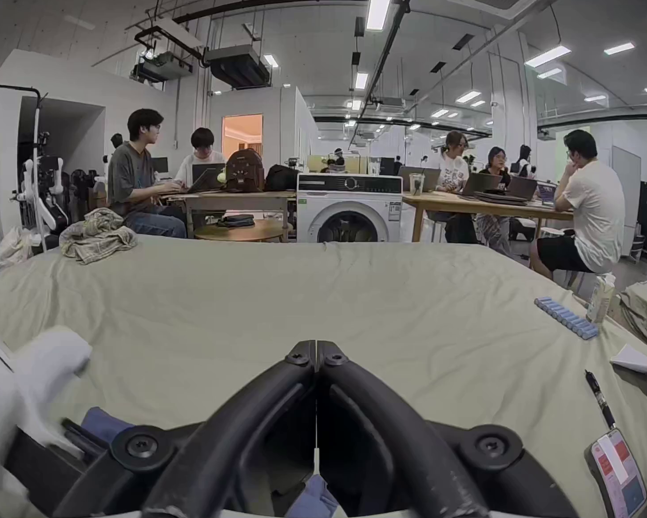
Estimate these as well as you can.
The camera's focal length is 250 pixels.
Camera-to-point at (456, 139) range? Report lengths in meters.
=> 1.92 m
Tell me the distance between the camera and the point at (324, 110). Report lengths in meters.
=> 7.11 m
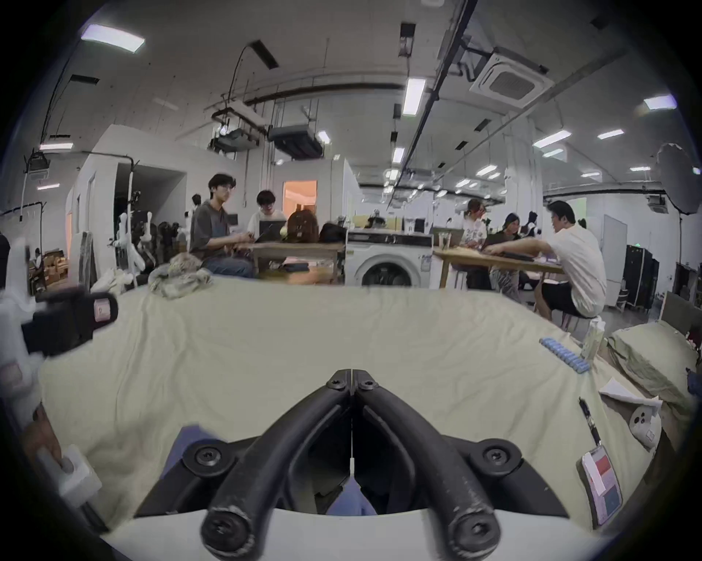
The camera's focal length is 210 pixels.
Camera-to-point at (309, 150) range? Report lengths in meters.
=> 5.08 m
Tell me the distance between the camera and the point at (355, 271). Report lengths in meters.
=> 1.41 m
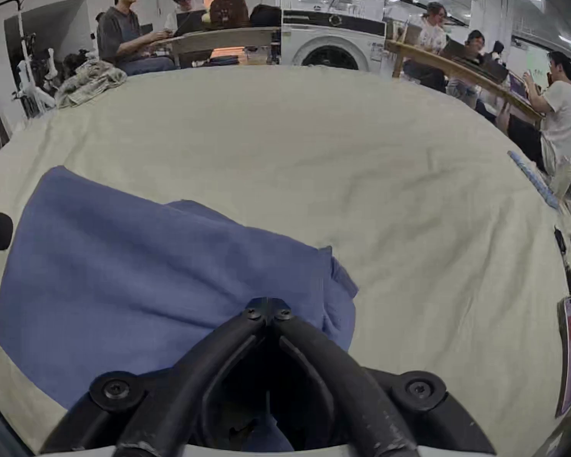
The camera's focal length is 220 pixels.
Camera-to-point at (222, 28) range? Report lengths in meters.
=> 0.88 m
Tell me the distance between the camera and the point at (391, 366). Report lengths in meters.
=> 0.11 m
